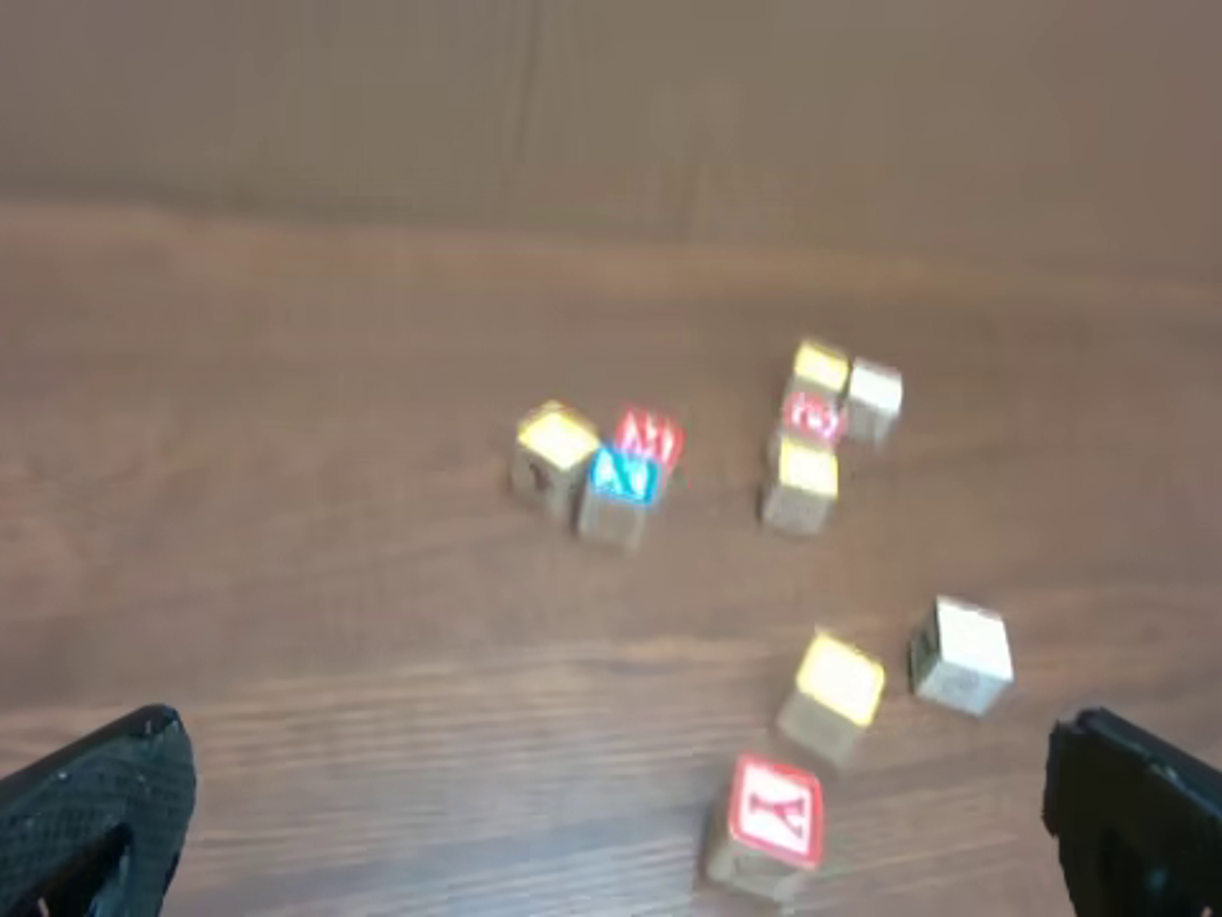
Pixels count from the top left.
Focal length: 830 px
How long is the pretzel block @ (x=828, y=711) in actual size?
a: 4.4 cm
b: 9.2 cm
a

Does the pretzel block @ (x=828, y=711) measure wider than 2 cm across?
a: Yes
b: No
a

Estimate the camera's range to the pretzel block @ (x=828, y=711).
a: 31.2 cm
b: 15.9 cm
a

